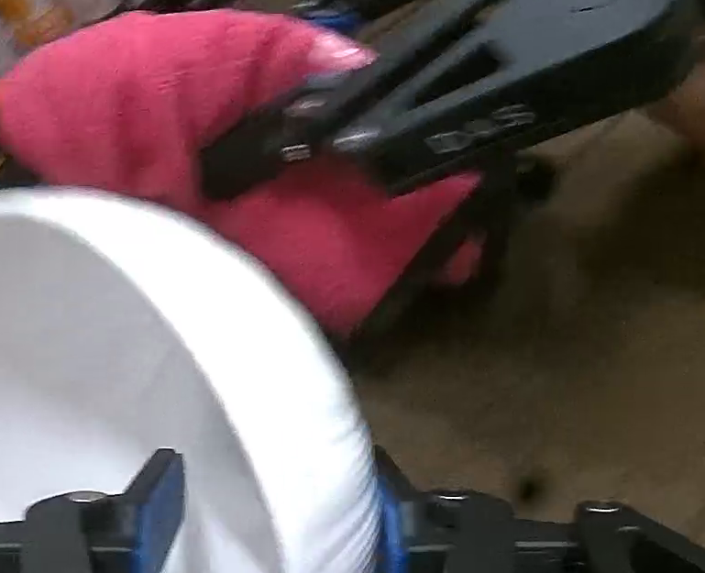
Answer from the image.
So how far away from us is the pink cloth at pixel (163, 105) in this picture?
The depth of the pink cloth at pixel (163, 105) is 16.9cm.
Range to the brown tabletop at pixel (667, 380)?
The brown tabletop at pixel (667, 380) lies at roughly 18.0cm from the camera.
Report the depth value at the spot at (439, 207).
The spot at (439, 207) has a depth from the camera of 17.1cm.
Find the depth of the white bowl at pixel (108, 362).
The white bowl at pixel (108, 362) lies at roughly 16.8cm from the camera.
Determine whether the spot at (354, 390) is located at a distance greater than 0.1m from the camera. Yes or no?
Yes
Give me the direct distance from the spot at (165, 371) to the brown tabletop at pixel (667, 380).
The segment joining the spot at (165, 371) and the brown tabletop at pixel (667, 380) has a length of 13.8cm.
